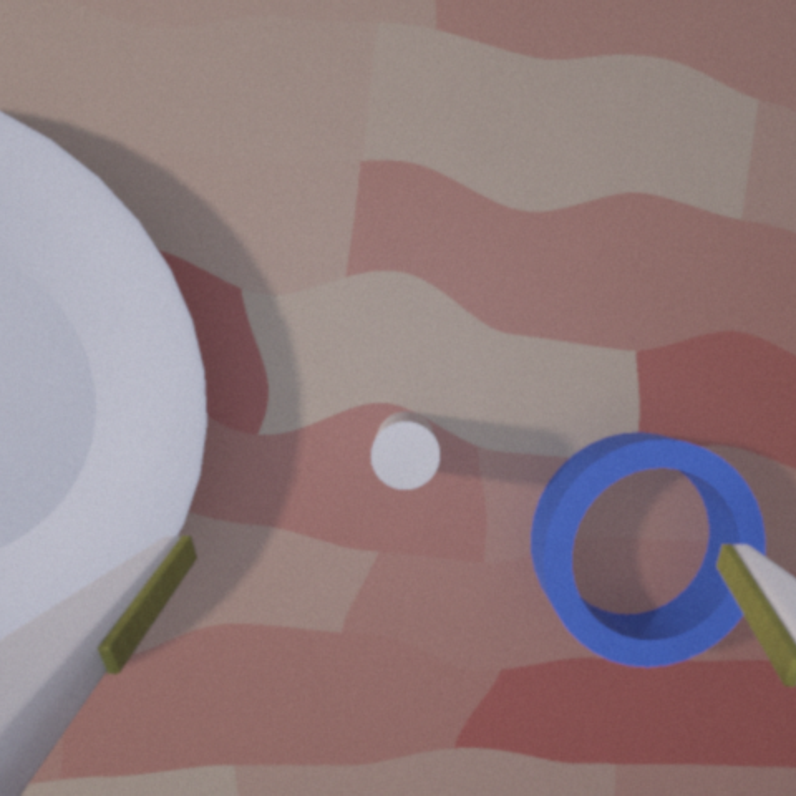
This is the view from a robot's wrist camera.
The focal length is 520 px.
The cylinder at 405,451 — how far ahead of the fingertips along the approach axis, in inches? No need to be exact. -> 3 in
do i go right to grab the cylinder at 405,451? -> no
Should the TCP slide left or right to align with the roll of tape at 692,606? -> right
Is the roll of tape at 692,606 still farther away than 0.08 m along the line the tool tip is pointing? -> yes
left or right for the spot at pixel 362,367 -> left
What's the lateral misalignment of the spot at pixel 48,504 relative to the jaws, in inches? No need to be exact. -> 7 in to the left
